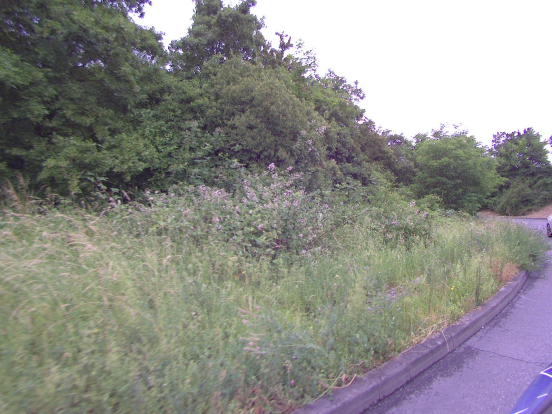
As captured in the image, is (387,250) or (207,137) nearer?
(387,250)

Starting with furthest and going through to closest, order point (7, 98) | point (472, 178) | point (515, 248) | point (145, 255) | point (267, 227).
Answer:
1. point (472, 178)
2. point (515, 248)
3. point (7, 98)
4. point (267, 227)
5. point (145, 255)

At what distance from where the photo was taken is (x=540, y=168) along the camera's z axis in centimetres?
3965

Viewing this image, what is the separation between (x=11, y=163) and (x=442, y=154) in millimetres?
17040

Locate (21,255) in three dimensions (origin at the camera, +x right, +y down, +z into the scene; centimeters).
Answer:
(-282, 51, 381)

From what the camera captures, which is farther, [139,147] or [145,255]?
[139,147]

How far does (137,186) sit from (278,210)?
466 centimetres

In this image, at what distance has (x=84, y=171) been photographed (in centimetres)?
739

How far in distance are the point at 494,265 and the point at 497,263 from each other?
548 mm

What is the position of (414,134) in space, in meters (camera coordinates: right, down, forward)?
(9.59, -4.87, 23.62)

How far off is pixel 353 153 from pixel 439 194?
4.81 metres

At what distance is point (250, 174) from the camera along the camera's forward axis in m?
7.77

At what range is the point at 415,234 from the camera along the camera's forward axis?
886 cm

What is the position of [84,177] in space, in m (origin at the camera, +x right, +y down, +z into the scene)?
(-4.00, -0.60, 7.15)

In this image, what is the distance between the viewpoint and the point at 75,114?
7.85 meters

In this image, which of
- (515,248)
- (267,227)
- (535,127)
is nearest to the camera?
(267,227)

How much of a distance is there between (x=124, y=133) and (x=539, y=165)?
47.0 m

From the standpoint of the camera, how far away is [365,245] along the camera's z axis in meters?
7.42

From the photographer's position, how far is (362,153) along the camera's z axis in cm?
1730

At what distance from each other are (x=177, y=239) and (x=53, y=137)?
172 inches

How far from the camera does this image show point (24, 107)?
6.90 meters

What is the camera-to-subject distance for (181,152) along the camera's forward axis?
8843mm

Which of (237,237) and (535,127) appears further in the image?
(535,127)
